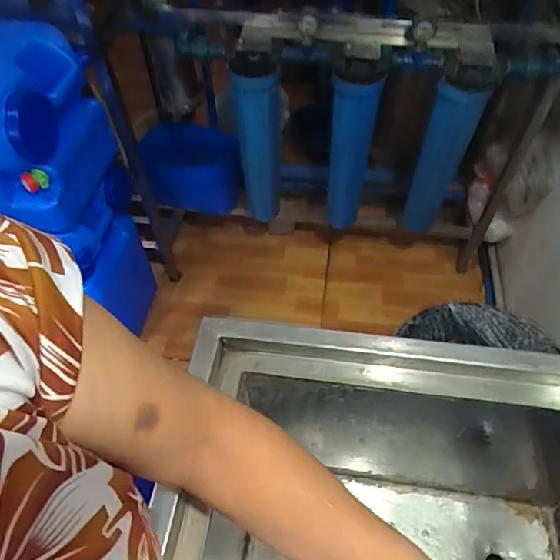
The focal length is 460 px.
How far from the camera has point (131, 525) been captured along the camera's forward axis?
0.256m

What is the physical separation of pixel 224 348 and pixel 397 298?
1.573 m

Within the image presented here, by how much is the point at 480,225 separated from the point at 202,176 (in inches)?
40.04

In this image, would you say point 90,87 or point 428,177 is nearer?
point 90,87

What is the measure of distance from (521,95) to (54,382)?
62.51 inches

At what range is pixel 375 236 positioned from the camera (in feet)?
5.965

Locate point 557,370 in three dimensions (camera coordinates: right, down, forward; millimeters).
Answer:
(310, 101, 509)

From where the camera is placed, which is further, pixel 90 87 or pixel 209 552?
pixel 90 87

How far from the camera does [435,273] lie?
1870mm

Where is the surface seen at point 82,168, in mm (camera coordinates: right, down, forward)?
(-500, -282, 1154)

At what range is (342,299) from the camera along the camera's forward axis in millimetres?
1941

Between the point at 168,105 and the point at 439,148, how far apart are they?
836 millimetres

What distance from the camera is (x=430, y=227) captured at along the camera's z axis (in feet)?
5.492

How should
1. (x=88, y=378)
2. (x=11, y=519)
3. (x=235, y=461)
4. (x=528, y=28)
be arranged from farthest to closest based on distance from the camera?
1. (x=528, y=28)
2. (x=235, y=461)
3. (x=88, y=378)
4. (x=11, y=519)

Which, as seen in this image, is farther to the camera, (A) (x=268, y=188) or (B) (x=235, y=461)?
(A) (x=268, y=188)

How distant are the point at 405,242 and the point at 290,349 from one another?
136.0cm

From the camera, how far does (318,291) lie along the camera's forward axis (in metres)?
1.818

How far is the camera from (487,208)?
163.4 centimetres

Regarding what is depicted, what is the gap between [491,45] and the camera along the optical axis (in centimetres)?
105.7

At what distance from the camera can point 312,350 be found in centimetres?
53.4

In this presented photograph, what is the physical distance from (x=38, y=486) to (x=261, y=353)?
363 mm

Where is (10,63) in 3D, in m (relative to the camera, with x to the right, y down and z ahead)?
(-0.522, -0.419, 0.881)

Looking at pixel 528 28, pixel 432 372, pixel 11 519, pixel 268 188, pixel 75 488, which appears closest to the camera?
pixel 11 519
